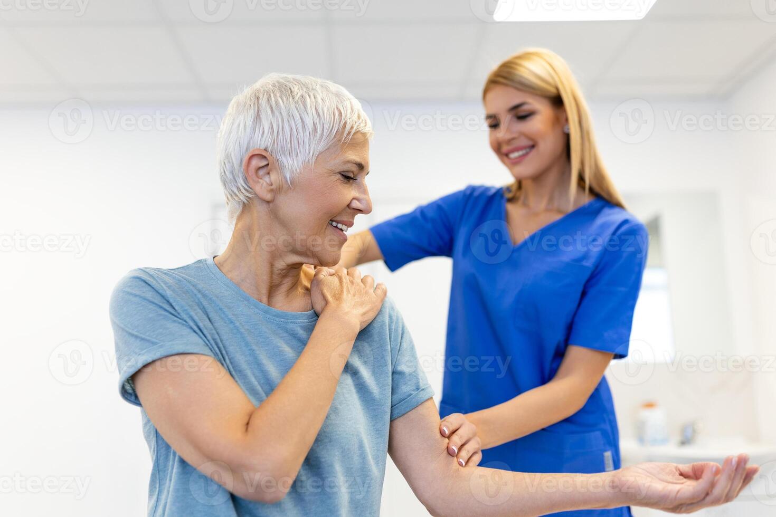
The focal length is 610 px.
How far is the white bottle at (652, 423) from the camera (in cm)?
274.4
